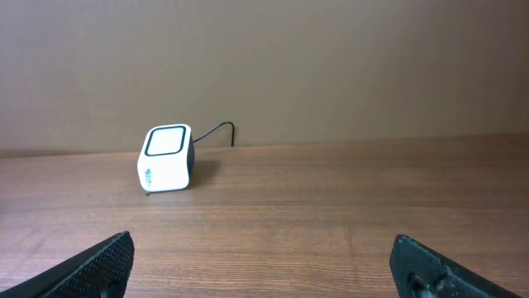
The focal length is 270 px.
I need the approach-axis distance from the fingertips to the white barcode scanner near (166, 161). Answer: The gripper's remaining advance to be level with the white barcode scanner near (166, 161) is 347 millimeters.
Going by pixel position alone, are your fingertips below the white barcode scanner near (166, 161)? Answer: Yep.
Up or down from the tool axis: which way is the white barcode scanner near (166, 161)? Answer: In gripper coordinates, the vertical direction toward the white barcode scanner near (166, 161) is down.
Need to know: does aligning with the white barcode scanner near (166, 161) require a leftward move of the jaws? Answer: yep
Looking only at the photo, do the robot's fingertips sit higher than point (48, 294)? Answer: Yep.
